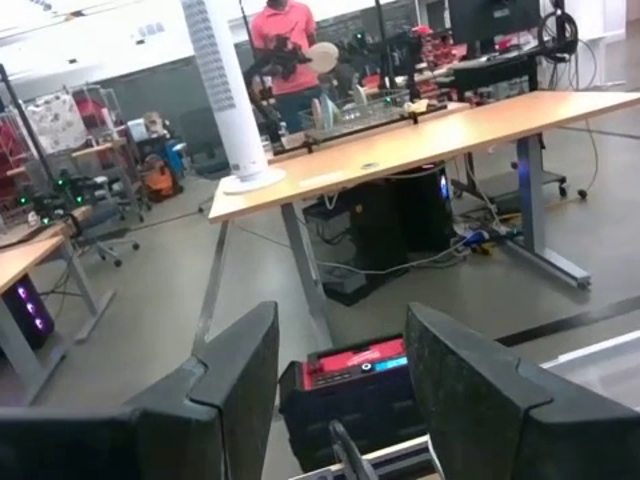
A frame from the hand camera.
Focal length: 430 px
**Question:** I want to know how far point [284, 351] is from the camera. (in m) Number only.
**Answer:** 2.06

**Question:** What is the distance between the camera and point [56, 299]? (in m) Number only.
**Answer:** 3.31

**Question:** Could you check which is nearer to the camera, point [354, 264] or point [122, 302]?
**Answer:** point [354, 264]

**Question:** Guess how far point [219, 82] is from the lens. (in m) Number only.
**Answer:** 1.75

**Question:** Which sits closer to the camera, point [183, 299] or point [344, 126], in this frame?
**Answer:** point [344, 126]

